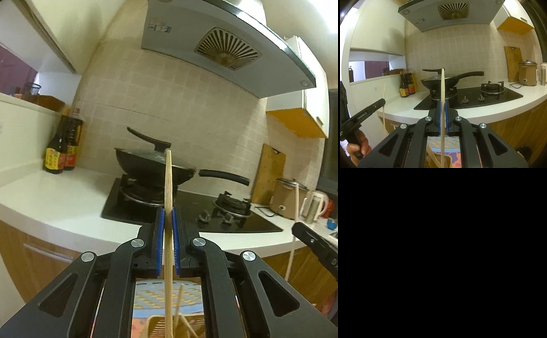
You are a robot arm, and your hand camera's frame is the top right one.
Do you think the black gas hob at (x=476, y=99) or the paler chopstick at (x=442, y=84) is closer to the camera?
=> The paler chopstick
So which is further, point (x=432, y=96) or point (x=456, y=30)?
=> Point (x=456, y=30)
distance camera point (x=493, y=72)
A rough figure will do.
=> 79 centimeters
